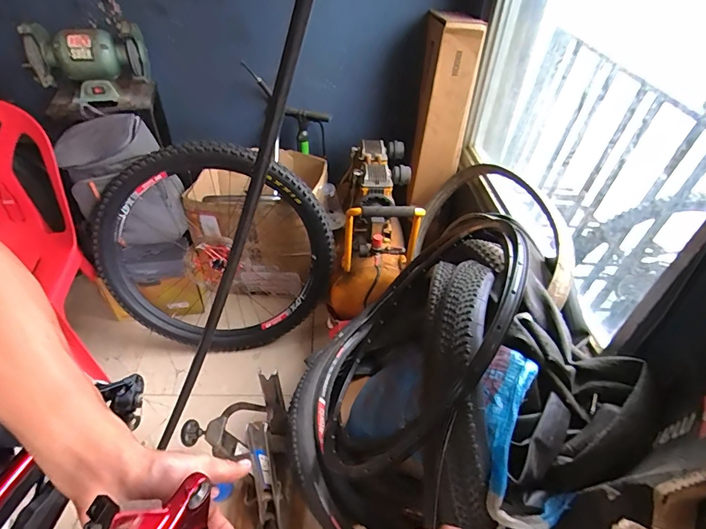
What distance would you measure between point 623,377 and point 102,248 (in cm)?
134.4

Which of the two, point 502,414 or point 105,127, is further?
point 105,127

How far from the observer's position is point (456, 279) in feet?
2.641

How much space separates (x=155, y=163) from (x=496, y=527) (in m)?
1.152

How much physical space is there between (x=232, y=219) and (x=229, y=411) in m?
0.630

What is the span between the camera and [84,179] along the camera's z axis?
47.80 inches

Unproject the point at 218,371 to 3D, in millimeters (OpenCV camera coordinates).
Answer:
(-485, 386, 1494)

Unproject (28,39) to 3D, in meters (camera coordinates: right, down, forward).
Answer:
(-0.920, -0.640, 1.173)

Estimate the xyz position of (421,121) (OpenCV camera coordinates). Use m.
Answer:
(0.248, -0.521, 1.504)

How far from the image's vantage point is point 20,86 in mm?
1462

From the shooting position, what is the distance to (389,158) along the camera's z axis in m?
1.472

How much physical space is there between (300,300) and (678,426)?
1107 mm

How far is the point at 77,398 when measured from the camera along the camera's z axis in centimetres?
34.5

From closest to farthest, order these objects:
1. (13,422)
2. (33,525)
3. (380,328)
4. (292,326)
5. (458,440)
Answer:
(13,422), (33,525), (458,440), (380,328), (292,326)

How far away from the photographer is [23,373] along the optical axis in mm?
330

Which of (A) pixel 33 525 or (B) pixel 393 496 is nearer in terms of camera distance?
(A) pixel 33 525

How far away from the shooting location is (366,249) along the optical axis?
133.3 centimetres

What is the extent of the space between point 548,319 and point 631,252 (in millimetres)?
955

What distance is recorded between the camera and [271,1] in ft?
4.190

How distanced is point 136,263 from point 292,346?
60.8 centimetres

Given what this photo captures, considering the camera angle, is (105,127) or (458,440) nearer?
(458,440)

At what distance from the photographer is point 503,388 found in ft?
2.207

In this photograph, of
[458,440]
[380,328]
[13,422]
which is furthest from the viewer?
[380,328]
